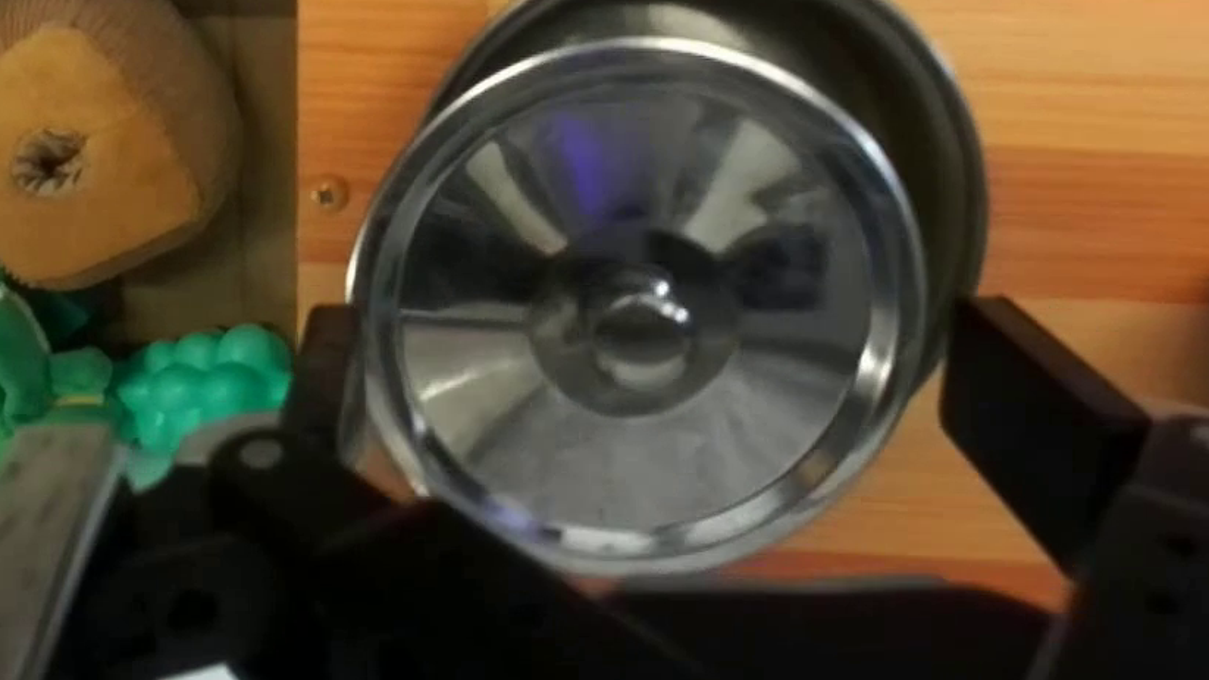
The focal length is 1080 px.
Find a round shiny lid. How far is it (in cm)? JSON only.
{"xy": [544, 432], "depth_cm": 19.1}
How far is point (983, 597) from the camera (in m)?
0.095
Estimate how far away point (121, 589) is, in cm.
10.7
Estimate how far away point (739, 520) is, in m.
0.195
